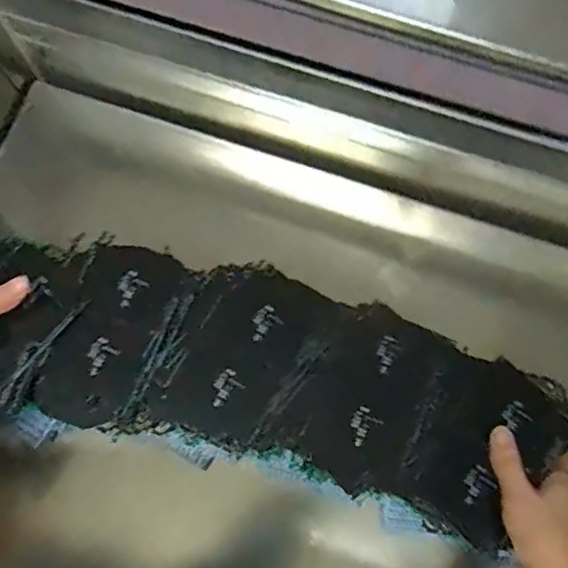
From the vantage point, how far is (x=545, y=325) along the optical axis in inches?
27.79

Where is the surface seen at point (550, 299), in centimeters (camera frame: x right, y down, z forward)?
(33.1, 2.1, 71.0)

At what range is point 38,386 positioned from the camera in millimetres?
483

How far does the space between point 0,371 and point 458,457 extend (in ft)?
1.29

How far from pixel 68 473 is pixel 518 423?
502 millimetres

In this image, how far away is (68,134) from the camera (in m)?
0.72

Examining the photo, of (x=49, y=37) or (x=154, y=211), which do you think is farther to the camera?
(x=154, y=211)

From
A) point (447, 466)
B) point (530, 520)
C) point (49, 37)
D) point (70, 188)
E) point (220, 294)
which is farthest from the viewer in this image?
point (70, 188)

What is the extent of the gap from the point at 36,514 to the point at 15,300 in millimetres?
308

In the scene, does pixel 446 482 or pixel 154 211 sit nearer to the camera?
pixel 446 482

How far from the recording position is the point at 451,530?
44.3 cm

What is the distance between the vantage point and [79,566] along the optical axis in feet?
2.17

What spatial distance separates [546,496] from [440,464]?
0.263ft

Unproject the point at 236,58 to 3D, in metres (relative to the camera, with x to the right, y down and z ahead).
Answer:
(-0.040, -0.195, 0.541)

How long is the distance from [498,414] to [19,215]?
0.64m

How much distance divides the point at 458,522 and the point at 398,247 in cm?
29.2

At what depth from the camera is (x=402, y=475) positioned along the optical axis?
438 mm

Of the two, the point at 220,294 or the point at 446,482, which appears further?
the point at 220,294

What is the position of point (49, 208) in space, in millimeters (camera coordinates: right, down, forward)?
(-307, -95, 791)

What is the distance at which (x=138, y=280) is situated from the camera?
0.50m

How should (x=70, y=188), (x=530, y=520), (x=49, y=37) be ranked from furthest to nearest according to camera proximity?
(x=70, y=188) > (x=49, y=37) > (x=530, y=520)

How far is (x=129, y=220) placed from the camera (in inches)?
31.66

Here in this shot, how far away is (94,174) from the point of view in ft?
2.52
